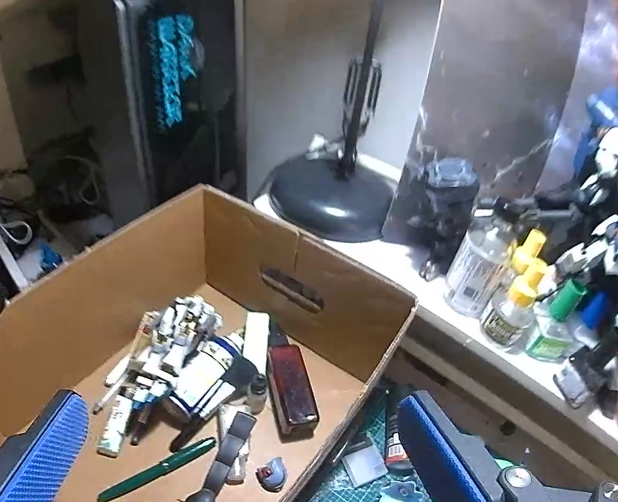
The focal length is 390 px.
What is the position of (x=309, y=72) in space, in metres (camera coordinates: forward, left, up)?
(0.510, -0.009, 0.251)

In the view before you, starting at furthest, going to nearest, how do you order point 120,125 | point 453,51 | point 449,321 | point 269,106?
point 269,106 > point 120,125 > point 449,321 > point 453,51

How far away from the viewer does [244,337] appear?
42.6 cm

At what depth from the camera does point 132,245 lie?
0.36 metres

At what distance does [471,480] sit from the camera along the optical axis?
0.07 metres

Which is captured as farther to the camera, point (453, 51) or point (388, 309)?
point (388, 309)

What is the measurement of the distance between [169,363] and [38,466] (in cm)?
27.2

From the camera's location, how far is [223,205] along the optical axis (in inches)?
16.62

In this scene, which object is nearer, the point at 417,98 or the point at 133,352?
the point at 133,352

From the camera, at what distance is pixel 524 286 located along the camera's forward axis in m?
0.30

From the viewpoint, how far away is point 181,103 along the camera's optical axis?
0.41 meters

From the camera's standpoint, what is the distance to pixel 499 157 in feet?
1.17

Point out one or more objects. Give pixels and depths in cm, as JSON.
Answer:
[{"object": "dark red rectangular bottle", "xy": [293, 385], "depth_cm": 38.0}, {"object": "open brown cardboard box", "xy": [43, 328], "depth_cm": 29.4}, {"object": "green pen", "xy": [156, 470], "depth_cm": 30.5}, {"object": "white robot model", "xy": [181, 341], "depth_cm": 34.1}]

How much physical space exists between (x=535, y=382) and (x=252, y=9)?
0.58m

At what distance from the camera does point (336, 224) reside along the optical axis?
398mm

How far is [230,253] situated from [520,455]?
0.45 metres

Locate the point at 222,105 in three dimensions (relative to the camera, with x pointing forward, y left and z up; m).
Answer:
(0.462, 0.103, 0.187)

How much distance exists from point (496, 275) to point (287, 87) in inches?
15.47
